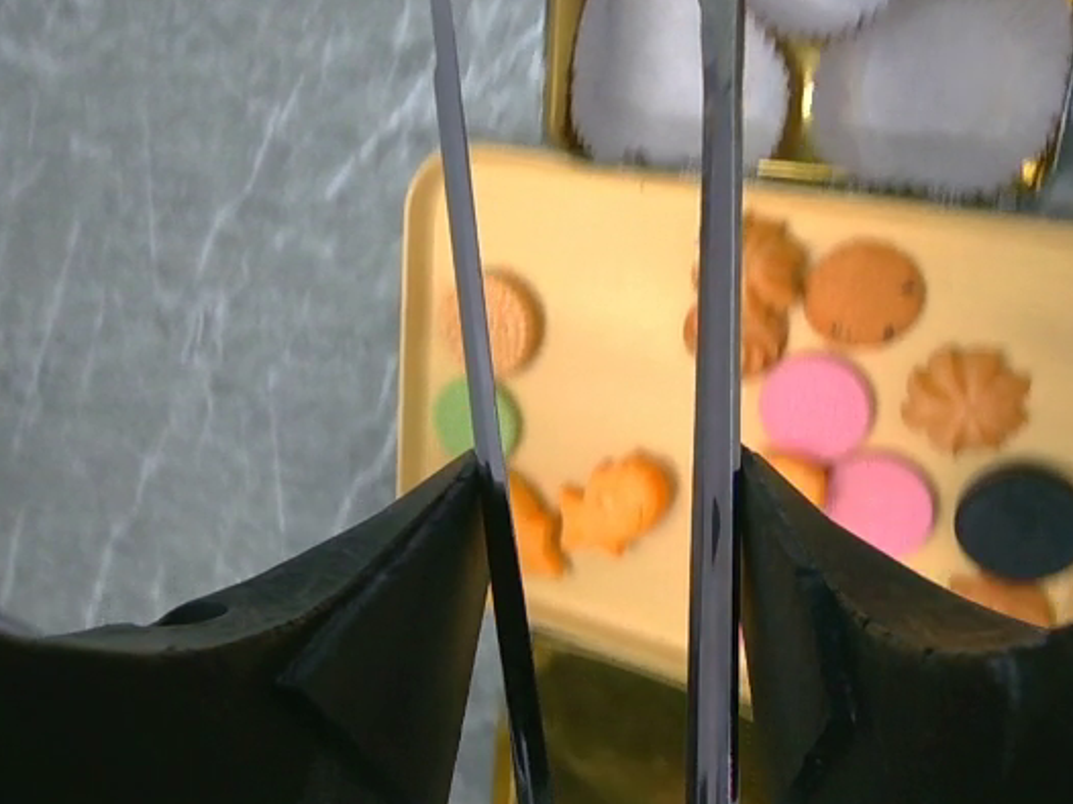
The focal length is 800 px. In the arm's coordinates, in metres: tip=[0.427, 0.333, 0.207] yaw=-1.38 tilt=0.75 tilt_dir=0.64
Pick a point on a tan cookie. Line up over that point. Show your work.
Tan cookie: pixel (865, 292)
Where the gripper would land: (804, 323)
Gap right in the image ≈ 0.023 m
Gap up in the image ≈ 0.013 m
Image right, in the arm's axes = (cos(yaw), sin(yaw)) = (cos(-1.38), sin(-1.38)) = (0.190, -0.982)
Image up, in the arm's axes = (-sin(yaw), cos(yaw)) = (0.982, 0.190)
Move = gap right × image right + gap up × image up = 0.023 × (0.190, -0.982) + 0.013 × (0.982, 0.190) = (0.017, -0.020) m
New position = tip + move = (0.427, 0.333) + (0.017, -0.020) = (0.444, 0.313) m
Distance to move = √(0.017² + (-0.020)²) = 0.026 m
Lined up already (within 0.02 m)? 0.026 ≥ 0.02, so no
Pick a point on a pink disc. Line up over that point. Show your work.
Pink disc: pixel (816, 403)
Where the gripper would land: (804, 323)
Gap right in the image ≈ 0.006 m
Gap up in the image ≈ -0.032 m
Image right, in the arm's axes = (cos(yaw), sin(yaw)) = (cos(-1.38), sin(-1.38)) = (0.190, -0.982)
Image up, in the arm's axes = (-sin(yaw), cos(yaw)) = (0.982, 0.190)
Move = gap right × image right + gap up × image up = 0.006 × (0.190, -0.982) + (-0.032) × (0.982, 0.190) = (-0.030, -0.012) m
New position = tip + move = (0.427, 0.333) + (-0.030, -0.012) = (0.397, 0.321) m
Distance to move = √((-0.030)² + (-0.012)²) = 0.032 m
Lined up already (within 0.02 m)? 0.032 ≥ 0.02, so no
